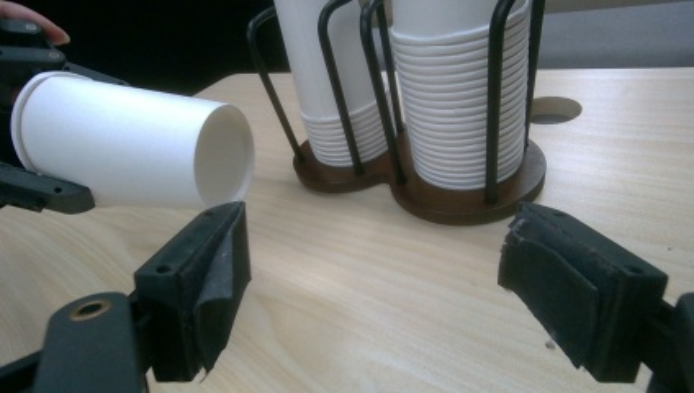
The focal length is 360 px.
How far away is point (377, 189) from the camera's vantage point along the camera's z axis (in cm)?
27.8

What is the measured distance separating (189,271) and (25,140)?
0.165 metres

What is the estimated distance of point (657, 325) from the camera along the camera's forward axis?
6.2cm

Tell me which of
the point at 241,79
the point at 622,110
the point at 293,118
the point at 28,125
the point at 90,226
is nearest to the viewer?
the point at 28,125

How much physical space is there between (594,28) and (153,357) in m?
2.141

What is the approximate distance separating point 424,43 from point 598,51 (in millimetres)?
1948

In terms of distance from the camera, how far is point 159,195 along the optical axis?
6.69 inches

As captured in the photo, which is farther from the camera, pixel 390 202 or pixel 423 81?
pixel 390 202

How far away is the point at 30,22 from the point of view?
20.5 cm

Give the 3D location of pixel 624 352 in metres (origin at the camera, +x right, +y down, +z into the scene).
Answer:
(0.053, 0.030, 0.067)

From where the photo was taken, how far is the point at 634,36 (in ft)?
5.114

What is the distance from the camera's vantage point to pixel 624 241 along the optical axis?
0.613 ft

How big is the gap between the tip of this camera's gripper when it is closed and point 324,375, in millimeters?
106

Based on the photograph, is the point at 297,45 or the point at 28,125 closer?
the point at 28,125

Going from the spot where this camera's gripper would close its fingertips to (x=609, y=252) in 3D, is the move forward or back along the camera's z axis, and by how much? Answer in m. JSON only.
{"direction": "back", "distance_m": 0.043}

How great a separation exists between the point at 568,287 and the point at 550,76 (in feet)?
1.113

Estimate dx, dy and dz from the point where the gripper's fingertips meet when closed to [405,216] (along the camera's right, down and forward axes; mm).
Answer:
(32, 8, 134)

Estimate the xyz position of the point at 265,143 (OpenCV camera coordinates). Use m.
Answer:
(-0.089, -0.059, 0.394)

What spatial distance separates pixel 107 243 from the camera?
32.3 centimetres

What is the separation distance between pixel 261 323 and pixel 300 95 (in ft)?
0.545

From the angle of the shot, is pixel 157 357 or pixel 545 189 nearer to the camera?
pixel 157 357

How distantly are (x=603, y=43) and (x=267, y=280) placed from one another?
6.618ft

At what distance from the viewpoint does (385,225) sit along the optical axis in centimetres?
24.5

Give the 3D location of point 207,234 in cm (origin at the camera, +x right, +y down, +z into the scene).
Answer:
(-3.0, 0.8, 7.7)

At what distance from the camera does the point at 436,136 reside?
217mm

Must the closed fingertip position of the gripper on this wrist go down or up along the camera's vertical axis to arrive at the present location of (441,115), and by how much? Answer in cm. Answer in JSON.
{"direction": "up", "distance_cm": 5.3}

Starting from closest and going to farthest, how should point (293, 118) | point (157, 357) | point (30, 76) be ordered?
point (157, 357), point (30, 76), point (293, 118)
